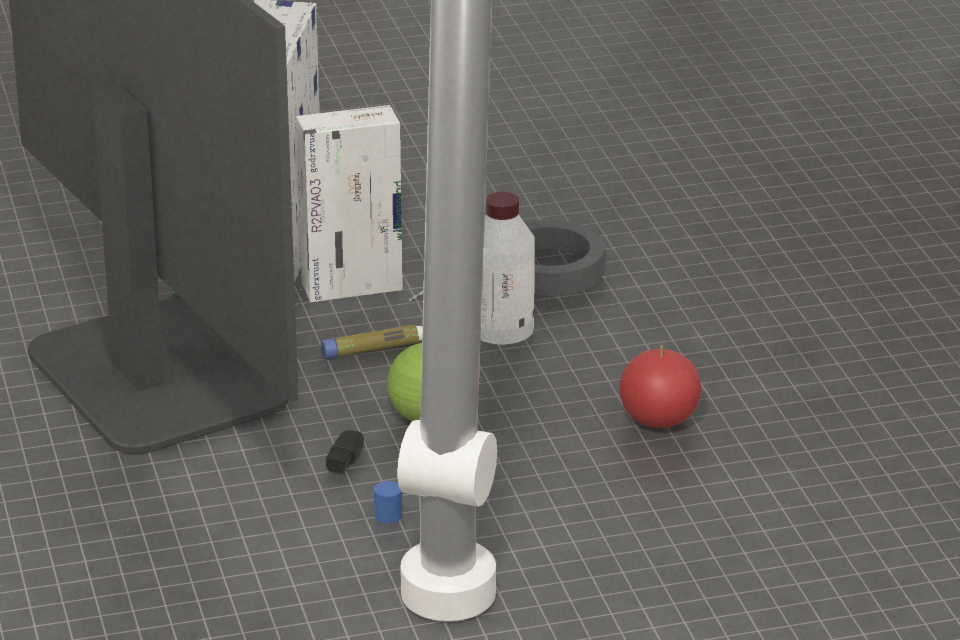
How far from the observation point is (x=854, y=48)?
3269 mm

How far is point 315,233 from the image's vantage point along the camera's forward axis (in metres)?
2.749

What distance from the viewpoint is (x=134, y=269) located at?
8.431 ft

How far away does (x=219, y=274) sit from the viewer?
2466 millimetres

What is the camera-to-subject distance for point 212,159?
7.922 ft

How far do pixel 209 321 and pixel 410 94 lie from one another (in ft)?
2.348

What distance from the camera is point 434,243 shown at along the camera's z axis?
2217 millimetres

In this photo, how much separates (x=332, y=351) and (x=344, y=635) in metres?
0.417

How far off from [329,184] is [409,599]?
0.517 m

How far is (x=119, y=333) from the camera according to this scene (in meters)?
2.633

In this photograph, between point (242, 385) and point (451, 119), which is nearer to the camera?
point (451, 119)

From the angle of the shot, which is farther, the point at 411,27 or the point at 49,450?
the point at 411,27

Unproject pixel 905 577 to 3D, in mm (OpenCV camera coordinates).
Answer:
(343, 208, 2401)

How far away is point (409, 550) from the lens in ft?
7.793

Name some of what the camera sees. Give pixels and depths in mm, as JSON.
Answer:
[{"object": "box", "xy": [350, 202], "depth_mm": 2743}, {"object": "plug", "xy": [344, 451], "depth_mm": 2535}]

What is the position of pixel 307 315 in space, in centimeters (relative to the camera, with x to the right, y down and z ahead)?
(-16.0, -0.4, 276.4)

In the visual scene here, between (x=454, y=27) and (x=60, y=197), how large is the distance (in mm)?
921

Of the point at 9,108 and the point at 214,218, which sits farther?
the point at 9,108
